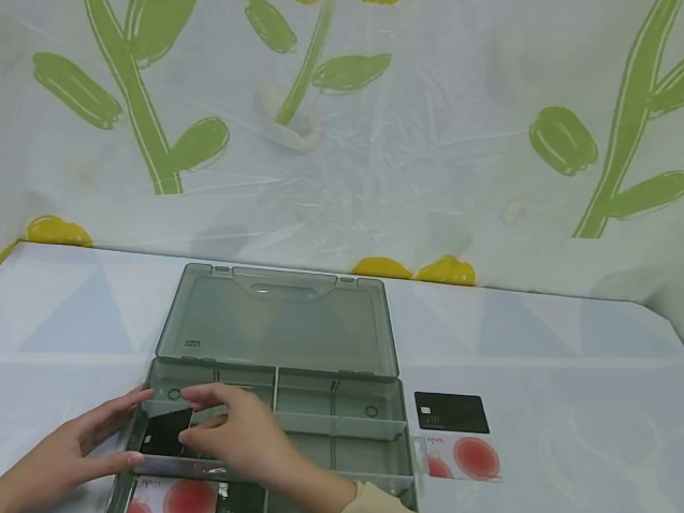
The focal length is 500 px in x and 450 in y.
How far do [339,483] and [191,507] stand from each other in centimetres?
18.7

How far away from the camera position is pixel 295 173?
0.68 meters

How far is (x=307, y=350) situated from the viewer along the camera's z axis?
2.115ft

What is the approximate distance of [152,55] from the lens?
0.56 m

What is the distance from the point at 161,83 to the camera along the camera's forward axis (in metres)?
0.58

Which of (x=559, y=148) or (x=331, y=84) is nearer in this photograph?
(x=331, y=84)

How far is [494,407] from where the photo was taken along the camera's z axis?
25.68 inches

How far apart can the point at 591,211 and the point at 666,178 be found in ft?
0.30

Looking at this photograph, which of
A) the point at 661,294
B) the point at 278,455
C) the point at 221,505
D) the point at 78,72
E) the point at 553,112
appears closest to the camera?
the point at 278,455

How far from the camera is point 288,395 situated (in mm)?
620

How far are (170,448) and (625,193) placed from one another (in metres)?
0.66

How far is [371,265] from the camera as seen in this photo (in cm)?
78.0

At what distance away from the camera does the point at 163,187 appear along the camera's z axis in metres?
0.69

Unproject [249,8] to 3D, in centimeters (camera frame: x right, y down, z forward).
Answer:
(-10.1, -29.9, 53.7)

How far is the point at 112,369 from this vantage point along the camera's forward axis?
1.962 feet

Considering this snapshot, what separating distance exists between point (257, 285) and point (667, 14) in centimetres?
58.5

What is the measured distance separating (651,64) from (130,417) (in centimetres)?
70.9

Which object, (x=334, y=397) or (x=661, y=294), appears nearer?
(x=334, y=397)

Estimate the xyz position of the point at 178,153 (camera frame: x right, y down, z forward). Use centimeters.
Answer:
(-22.0, -15.4, 65.4)

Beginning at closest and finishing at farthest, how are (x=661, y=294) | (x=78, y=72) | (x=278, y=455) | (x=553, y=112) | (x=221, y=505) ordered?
(x=278, y=455), (x=221, y=505), (x=78, y=72), (x=553, y=112), (x=661, y=294)

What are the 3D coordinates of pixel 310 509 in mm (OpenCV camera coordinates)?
(-26, 229, 410)

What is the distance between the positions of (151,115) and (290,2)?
224 millimetres
